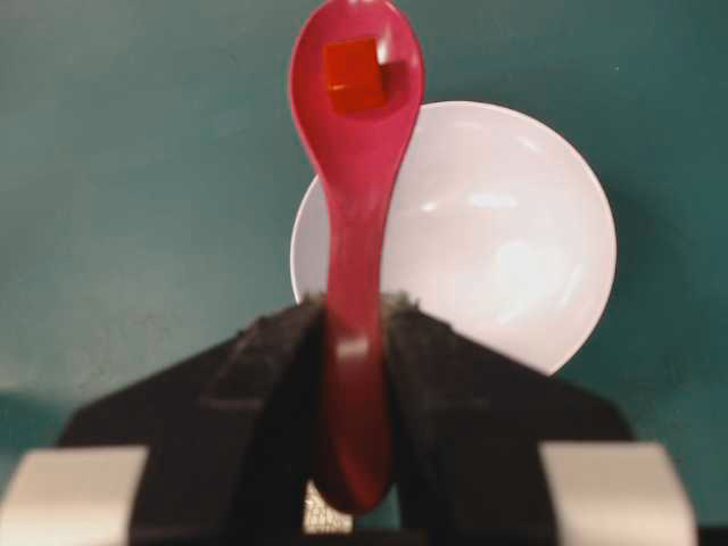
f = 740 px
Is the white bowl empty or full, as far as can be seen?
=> The part of the bowl that can be seen looks empty.
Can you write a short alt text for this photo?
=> A robot gripper holds a red spoon carrying a small orange-red cube beside a white bowl on a green surface.
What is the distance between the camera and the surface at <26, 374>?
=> Roughly 44.3 cm
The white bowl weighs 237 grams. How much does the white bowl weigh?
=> 237 grams
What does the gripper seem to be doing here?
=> It seems to be using a utensil to carry a small cube, perhaps to or from the bowl.
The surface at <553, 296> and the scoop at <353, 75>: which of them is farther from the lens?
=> The surface at <553, 296>
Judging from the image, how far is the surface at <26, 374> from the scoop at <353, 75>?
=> Roughly 35.4 cm
